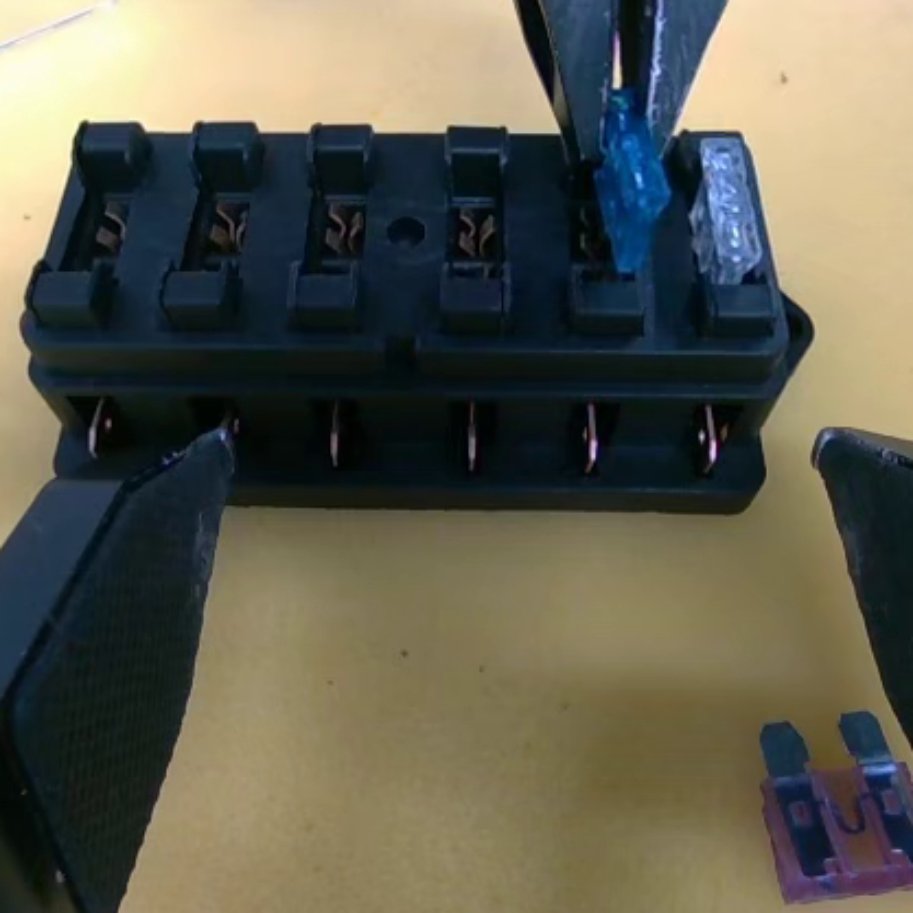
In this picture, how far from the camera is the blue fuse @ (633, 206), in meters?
Depth: 0.093 m.

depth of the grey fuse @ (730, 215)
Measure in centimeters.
I'd say 10.0 cm.

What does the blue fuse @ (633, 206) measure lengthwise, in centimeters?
I'd say 2.0 cm.

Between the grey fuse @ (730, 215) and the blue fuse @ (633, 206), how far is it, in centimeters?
Around 1.4 cm.

